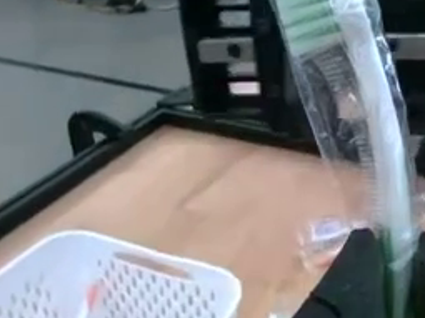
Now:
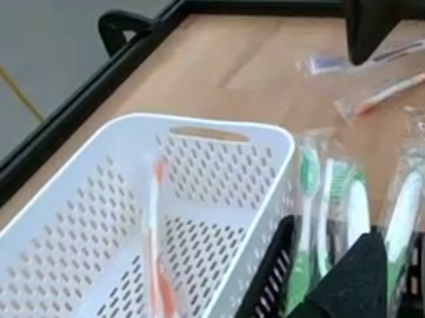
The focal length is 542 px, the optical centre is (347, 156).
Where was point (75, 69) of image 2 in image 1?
[38, 151]
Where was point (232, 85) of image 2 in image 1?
[191, 206]
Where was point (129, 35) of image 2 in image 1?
[98, 137]
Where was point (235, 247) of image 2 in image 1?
out of view
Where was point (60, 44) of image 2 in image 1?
[29, 117]
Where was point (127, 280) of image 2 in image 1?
out of view
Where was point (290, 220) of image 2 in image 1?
out of view
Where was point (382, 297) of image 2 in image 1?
on the gripper
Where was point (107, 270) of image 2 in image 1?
out of view
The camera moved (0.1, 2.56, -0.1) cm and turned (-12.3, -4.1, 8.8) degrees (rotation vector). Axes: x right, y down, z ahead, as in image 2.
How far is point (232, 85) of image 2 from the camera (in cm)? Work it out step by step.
Same point in image 1: (191, 206)
Lens distortion: small
Without the rotation = (191, 206) rotated by (12.3, 4.1, -8.8) degrees = (233, 110)
Parallax in y = 110 - 85 = 25 px
Pixels from centre = 110 - 156 = -46 px
Depth = (focal length · move down - pixels from centre · move ahead) / parallax = (542 · 2.56 - (-46) · (-0.1)) / 25 = (1387.52 - 4.6) / 25 = 1382.92 / 25 = 55.3 cm
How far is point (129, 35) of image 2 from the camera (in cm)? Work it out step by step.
Same point in image 1: (98, 137)
Lens distortion: small
Without the rotation = (98, 137) rotated by (12.3, 4.1, -8.8) degrees = (130, 56)
Parallax in y = 56 - 35 = 21 px
Pixels from centre = 56 - 156 = -100 px
Depth = (focal length · move down - pixels from centre · move ahead) / parallax = (542 · 2.56 - (-100) · (-0.1)) / 21 = (1387.52 - 10) / 21 = 1377.52 / 21 = 65.6 cm
